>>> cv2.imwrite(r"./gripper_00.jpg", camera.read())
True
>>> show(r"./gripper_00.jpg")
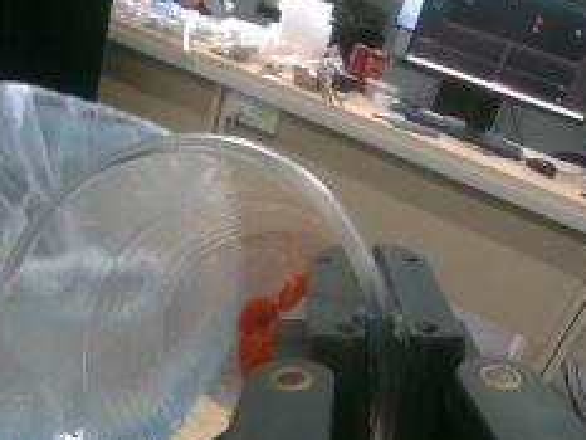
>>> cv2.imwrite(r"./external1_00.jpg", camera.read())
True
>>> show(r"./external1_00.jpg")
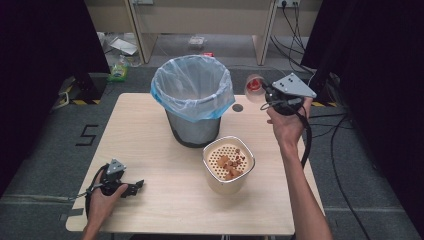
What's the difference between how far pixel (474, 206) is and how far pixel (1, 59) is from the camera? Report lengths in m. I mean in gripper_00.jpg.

0.26 metres

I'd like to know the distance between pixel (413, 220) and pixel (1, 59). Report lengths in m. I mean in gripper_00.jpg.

1.07 metres

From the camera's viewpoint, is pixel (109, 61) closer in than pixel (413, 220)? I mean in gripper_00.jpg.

No

